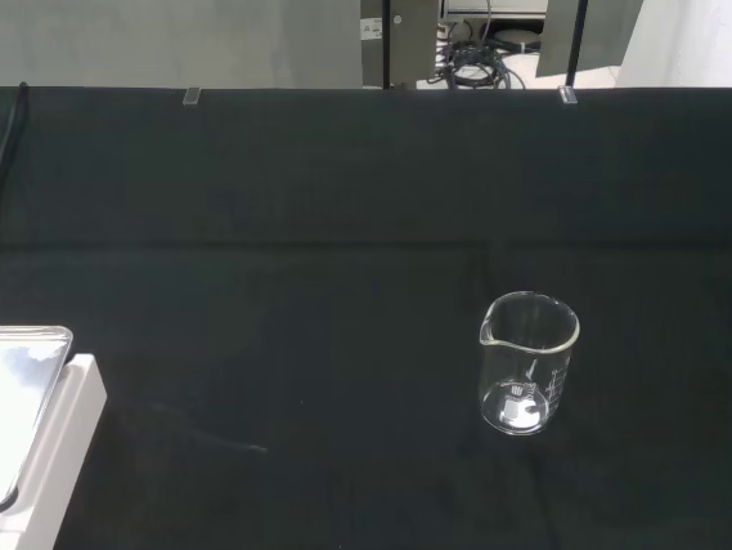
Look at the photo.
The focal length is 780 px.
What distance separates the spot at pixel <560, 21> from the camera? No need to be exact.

1976 mm

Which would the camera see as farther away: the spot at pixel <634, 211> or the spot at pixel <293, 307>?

the spot at pixel <634, 211>

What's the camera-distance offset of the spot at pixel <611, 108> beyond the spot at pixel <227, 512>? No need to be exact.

449 mm

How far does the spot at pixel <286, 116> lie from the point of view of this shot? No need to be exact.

1005 mm

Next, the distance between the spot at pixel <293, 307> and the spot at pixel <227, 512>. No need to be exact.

220 mm

